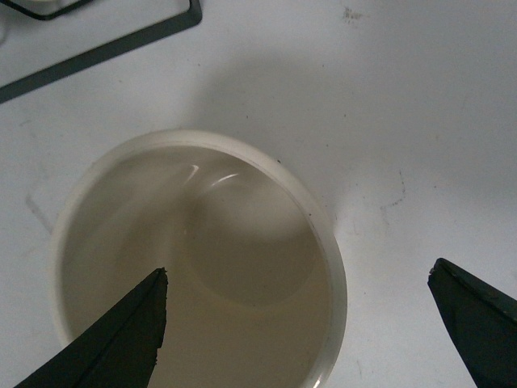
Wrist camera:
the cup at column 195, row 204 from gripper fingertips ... 9.1 centimetres.
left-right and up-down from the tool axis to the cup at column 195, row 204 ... 4.3 centimetres left, then 2.2 centimetres down.
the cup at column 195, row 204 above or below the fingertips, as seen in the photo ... Above.
